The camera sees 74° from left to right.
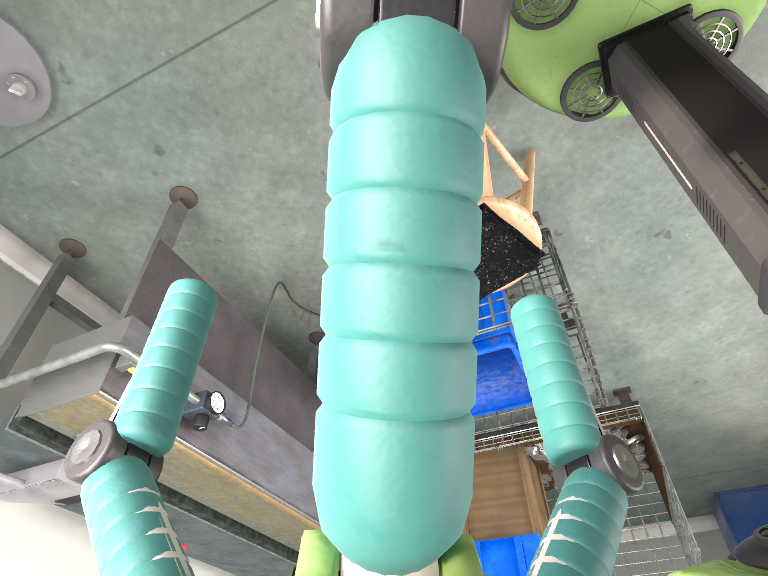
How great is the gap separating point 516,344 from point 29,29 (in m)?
1.54

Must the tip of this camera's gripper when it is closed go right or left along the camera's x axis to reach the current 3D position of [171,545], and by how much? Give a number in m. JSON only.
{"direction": "left", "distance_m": 0.036}

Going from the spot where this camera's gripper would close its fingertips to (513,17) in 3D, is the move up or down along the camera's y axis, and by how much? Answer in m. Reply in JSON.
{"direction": "up", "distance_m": 0.507}

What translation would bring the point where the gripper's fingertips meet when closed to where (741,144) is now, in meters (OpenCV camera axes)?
(0.509, -0.186, 0.588)

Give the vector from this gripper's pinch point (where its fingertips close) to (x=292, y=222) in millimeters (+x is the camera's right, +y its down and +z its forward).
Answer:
(-297, -198, 1531)

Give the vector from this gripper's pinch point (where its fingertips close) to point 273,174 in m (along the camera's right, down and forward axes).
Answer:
(-0.330, -0.325, 1.395)

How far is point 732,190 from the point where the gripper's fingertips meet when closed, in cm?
73.2

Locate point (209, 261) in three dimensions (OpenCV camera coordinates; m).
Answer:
(-0.615, -0.093, 1.786)

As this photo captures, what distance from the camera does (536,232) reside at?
111.1cm

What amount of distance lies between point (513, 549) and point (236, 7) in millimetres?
2204

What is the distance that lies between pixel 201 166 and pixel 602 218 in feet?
4.18

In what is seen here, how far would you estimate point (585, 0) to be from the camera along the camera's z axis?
96.5 centimetres

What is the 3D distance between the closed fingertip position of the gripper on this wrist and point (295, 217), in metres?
1.56

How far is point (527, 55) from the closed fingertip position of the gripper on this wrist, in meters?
1.06

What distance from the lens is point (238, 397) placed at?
142.5 centimetres

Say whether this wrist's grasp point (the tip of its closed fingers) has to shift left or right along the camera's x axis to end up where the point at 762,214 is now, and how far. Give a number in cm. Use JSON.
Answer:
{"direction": "right", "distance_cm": 47.7}

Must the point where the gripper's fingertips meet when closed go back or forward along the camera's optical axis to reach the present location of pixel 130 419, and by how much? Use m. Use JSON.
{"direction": "back", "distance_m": 0.018}

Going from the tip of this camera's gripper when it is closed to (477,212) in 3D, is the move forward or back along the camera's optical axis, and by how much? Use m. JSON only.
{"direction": "back", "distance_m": 0.087}

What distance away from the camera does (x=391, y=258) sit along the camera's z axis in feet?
0.13

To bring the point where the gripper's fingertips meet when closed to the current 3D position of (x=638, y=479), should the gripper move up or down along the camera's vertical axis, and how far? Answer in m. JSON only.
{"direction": "down", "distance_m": 0.061}
